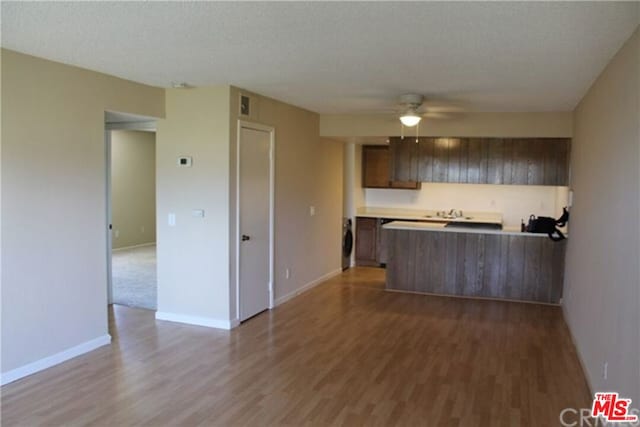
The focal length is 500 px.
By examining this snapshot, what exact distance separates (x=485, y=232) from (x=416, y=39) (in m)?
3.93

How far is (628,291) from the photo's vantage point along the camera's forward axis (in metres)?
2.66

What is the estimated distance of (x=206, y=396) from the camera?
11.4 ft

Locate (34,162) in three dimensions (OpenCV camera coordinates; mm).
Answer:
(-2157, -385, 3760)

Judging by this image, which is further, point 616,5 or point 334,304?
point 334,304

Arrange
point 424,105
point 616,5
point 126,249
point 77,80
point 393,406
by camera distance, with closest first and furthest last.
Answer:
point 616,5 → point 393,406 → point 77,80 → point 424,105 → point 126,249

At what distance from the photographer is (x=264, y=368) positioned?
157 inches

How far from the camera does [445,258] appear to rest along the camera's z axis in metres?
6.64

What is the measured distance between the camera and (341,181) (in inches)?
313

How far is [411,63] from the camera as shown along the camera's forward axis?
12.2ft

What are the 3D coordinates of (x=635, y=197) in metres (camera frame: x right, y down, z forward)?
(1.64, -0.08, 2.59)

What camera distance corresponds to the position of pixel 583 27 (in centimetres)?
279

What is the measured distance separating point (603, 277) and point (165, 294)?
4039mm

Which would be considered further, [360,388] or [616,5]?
[360,388]

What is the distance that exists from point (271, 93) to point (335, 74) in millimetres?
1207

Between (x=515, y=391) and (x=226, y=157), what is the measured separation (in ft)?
10.5

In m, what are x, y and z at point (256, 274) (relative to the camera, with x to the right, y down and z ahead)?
(-0.70, 0.67, 5.46)

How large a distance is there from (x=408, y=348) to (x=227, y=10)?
3223 mm

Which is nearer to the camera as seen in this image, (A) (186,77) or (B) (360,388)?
(B) (360,388)

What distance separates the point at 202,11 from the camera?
2660 mm

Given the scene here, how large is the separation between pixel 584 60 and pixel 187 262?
394 cm

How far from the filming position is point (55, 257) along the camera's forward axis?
156 inches

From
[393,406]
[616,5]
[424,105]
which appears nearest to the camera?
[616,5]
